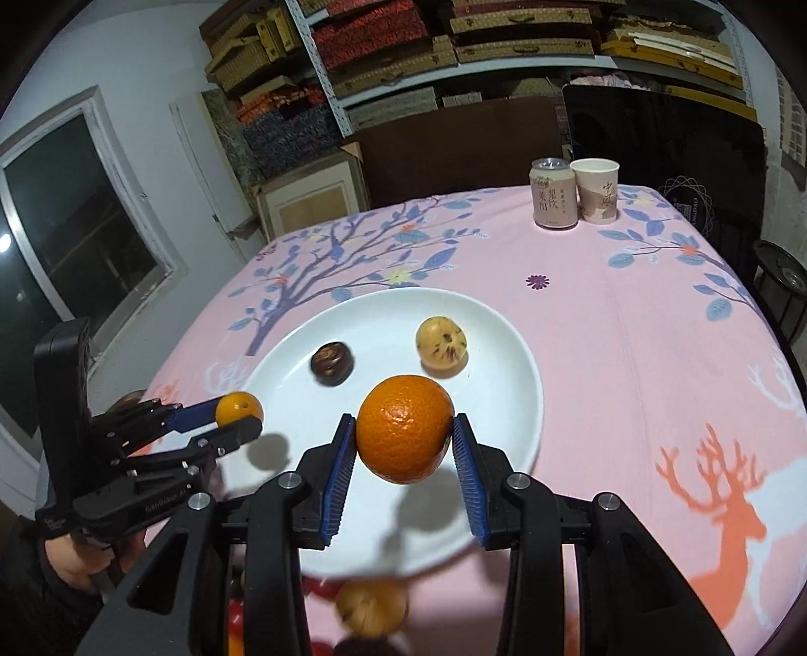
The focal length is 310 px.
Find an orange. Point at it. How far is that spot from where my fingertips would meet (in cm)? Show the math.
Where the fingertips would meet: pixel (408, 430), depth ≈ 12.9 cm
Orange: pixel (407, 413), depth ≈ 11.1 cm
Forward = object depth − fingertip depth = 11.1 − 12.9 = -1.8 cm
Right of the fingertips ≈ 0.0 cm
Down from the fingertips ≈ -1.1 cm
Total distance = √(forward² + right² + down²) = √((-1.8)² + 0.0² + (-1.1)²) = 2.1 cm
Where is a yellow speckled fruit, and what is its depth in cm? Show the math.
Pixel: (441, 342)
Opposite edges: (441, 316), (441, 370)
Apparent size = 370 − 316 = 54 px
Real size ≈ 4.1 cm
Depth = focal length × real size / apparent size = 310 × 4.1 / 54 = 23.5 cm
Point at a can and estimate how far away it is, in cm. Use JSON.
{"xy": [553, 185], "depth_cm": 32.9}
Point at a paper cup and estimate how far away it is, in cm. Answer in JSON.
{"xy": [595, 174], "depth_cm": 30.2}
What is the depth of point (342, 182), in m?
1.23
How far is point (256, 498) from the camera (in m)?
0.07
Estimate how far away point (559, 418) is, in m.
0.20
